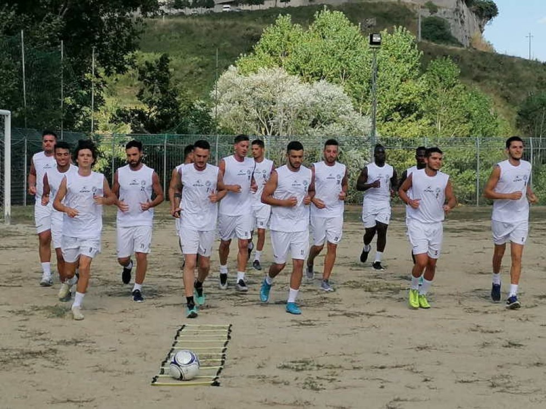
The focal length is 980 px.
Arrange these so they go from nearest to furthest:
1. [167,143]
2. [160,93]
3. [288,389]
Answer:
[288,389] < [167,143] < [160,93]

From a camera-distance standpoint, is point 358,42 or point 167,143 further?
point 358,42

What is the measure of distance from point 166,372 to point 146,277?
6.98m

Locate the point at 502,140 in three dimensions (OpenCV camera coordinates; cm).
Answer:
(928, -259, 3950)

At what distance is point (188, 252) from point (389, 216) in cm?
585

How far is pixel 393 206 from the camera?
3838 centimetres

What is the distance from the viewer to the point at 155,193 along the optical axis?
41.2 ft

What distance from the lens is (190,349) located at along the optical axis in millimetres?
9773

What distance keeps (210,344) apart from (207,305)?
8.62ft

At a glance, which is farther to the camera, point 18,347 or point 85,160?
point 85,160

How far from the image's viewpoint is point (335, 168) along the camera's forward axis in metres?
13.9

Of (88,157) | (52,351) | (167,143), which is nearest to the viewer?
(52,351)

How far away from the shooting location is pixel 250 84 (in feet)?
181

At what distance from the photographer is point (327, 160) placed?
13.8m

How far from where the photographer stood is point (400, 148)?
39812mm

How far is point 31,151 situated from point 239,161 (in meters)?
18.8

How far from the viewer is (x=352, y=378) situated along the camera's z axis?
8.59m

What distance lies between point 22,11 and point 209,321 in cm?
3183

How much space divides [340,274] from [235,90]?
1557 inches

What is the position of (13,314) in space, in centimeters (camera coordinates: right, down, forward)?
(-317, 135, 1191)

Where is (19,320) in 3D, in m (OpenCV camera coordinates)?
(-2.99, 1.37, 11.48)

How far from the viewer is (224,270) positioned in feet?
46.9

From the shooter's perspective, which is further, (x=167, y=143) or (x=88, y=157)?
(x=167, y=143)
